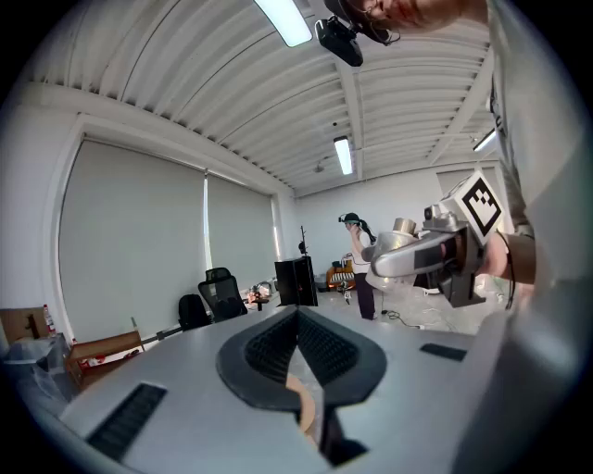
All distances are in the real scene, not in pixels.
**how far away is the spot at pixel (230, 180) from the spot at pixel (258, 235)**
124 cm

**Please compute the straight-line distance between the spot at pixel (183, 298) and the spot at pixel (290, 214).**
317 cm

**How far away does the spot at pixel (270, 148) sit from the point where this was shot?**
223 cm

